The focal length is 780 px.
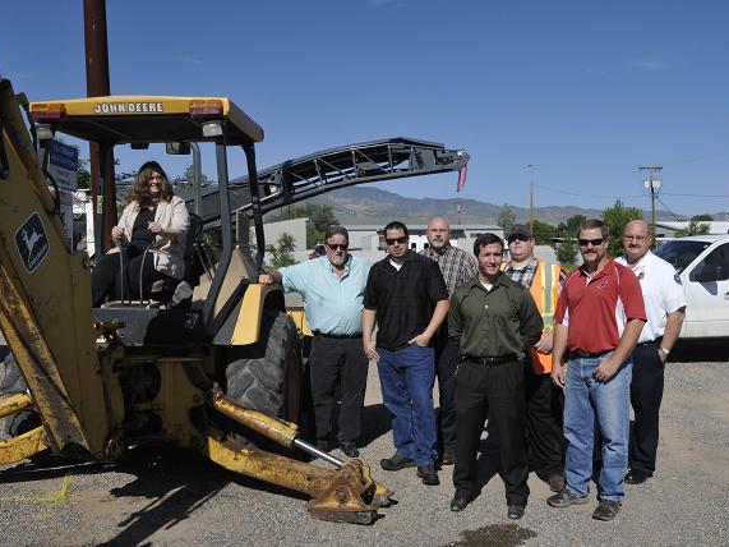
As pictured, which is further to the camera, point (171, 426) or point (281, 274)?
point (281, 274)

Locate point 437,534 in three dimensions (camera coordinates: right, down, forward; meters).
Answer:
(0.42, 1.51, 4.50)

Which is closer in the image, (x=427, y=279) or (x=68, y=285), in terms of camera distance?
(x=68, y=285)

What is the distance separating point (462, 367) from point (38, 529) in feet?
8.90

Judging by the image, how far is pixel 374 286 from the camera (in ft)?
18.7

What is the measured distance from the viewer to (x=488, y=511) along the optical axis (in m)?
4.90

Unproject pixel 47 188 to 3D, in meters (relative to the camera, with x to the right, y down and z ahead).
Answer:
(-1.50, -0.40, 3.67)

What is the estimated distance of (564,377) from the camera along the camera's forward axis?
5139mm

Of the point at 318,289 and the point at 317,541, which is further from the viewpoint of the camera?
the point at 318,289

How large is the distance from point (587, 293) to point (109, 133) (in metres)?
3.59

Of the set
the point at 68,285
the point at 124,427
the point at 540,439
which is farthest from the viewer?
the point at 540,439

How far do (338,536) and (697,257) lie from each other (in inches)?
314

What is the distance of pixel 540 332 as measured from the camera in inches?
196

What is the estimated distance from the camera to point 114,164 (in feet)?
20.5

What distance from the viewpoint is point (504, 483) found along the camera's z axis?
5.01 metres

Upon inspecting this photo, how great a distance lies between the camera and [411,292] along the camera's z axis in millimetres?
5550

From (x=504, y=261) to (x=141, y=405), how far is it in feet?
9.56

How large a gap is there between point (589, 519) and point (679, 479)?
3.89ft

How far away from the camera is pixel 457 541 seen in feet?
14.5

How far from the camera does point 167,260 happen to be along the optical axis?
16.9ft

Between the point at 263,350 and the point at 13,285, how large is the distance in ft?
7.13

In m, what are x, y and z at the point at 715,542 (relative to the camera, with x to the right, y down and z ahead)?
(1.98, 1.52, 4.40)

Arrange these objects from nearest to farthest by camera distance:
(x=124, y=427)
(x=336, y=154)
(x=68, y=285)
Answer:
(x=68, y=285)
(x=124, y=427)
(x=336, y=154)
